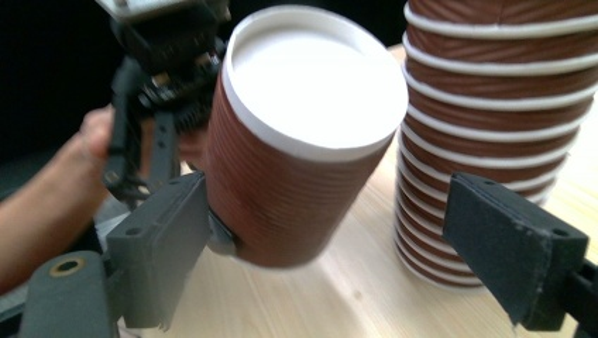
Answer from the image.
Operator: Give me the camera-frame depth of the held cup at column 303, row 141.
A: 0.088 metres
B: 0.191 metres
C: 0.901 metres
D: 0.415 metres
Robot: A: 0.088 metres
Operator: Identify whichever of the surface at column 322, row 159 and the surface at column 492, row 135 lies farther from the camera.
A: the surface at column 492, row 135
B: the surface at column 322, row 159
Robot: A: the surface at column 492, row 135
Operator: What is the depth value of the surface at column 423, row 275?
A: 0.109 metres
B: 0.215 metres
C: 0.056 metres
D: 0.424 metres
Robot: B: 0.215 metres
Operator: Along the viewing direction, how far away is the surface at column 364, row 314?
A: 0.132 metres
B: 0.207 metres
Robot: B: 0.207 metres
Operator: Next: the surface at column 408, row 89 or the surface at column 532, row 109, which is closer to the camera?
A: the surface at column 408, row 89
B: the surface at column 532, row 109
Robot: B: the surface at column 532, row 109
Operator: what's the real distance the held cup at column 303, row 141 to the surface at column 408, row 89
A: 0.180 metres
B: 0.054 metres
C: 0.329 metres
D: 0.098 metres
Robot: D: 0.098 metres
